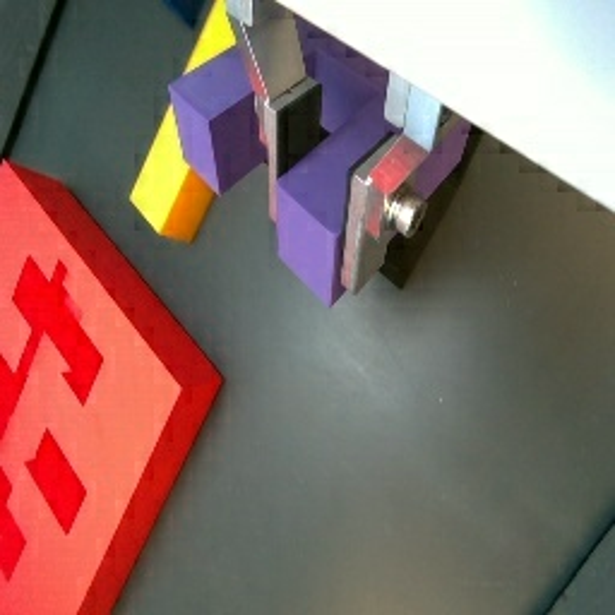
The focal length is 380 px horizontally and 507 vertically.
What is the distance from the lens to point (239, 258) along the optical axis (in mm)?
291

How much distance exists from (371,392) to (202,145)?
6.14 inches

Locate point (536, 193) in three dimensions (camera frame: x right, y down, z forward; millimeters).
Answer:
(141, -52, 221)

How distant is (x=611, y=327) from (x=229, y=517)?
26.6 centimetres

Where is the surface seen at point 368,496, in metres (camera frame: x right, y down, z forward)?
(0.046, 0.094, 0.251)

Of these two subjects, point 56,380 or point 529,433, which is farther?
point 56,380

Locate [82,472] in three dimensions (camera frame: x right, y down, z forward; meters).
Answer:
(-0.159, 0.089, 0.272)

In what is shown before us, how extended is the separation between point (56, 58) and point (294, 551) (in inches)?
16.22

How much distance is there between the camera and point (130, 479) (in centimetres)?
25.6

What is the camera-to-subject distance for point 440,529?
0.770 feet

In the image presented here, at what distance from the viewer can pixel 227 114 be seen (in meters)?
0.175

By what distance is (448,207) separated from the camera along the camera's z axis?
0.239 metres

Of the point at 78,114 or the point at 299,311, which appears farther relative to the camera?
the point at 78,114

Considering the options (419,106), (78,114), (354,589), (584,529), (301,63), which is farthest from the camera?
(78,114)

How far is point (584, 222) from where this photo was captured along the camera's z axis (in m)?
0.212

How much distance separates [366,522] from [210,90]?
0.715ft

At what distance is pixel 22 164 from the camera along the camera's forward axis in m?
0.386

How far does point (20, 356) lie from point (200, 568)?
19.3 centimetres

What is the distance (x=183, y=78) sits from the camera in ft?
0.606

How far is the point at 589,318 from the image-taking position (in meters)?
0.210

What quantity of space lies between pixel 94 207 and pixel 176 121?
0.204 metres

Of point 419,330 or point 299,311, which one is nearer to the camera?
point 419,330

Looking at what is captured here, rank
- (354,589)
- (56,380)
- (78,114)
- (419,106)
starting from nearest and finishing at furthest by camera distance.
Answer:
1. (419,106)
2. (354,589)
3. (56,380)
4. (78,114)
